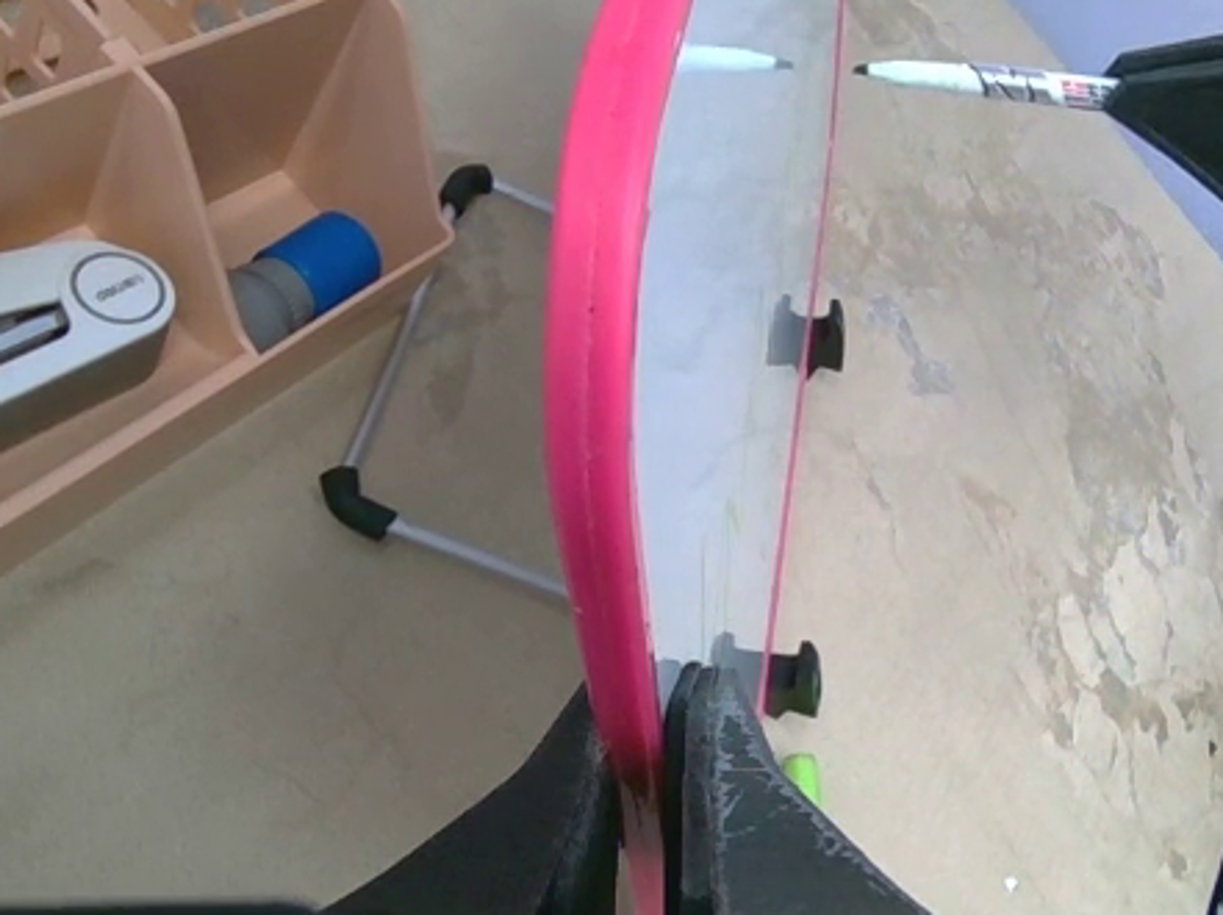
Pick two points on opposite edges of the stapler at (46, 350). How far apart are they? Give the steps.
Actual span ≈ 3.9 cm
Edges: (2, 253), (75, 412)
Span in the image = √((75 − 2)² + (412 − 253)²) = 175 px
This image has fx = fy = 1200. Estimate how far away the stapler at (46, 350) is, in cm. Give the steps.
Depth = focal length × actual span ÷ span in the image = 1200 × 3.9 ÷ 175 = 26.7 cm
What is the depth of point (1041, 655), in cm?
51.7
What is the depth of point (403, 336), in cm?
39.0
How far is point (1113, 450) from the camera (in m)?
0.622
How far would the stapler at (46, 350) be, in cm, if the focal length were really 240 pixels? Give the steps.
Depth = focal length × actual span ÷ span in the image = 240 × 3.9 ÷ 175 = 5.3 cm
